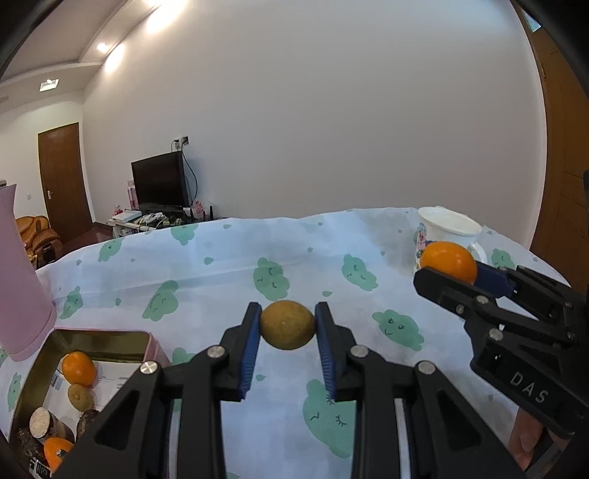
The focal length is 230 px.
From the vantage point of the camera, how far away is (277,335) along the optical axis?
100mm

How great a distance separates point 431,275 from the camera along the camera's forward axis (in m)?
0.109

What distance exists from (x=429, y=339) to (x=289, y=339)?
0.583ft

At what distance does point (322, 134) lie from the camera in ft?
3.598

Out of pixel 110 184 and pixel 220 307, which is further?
pixel 110 184

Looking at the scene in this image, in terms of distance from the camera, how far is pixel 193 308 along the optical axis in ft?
0.796

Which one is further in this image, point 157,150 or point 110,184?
point 110,184

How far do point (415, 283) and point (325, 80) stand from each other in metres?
1.262

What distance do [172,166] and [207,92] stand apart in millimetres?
613

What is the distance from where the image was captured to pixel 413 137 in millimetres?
912

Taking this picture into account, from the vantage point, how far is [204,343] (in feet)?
0.650

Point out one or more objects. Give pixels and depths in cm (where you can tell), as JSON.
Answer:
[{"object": "small greenish fruit", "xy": [80, 396]}, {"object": "open pink tin", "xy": [106, 336], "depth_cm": 14.6}, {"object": "yellow-green round fruit", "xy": [286, 324], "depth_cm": 10.1}]

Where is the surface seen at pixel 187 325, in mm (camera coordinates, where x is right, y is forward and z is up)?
(-111, 220, -80)

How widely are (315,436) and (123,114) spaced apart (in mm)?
2885

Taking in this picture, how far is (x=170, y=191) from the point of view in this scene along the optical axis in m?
1.545

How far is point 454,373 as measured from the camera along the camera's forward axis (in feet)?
0.473

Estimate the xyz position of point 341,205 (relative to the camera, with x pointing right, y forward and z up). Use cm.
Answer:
(29.8, 123.0, 26.7)

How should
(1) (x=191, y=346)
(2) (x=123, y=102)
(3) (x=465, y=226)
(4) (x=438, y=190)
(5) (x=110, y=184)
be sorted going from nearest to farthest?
(1) (x=191, y=346) < (3) (x=465, y=226) < (4) (x=438, y=190) < (2) (x=123, y=102) < (5) (x=110, y=184)
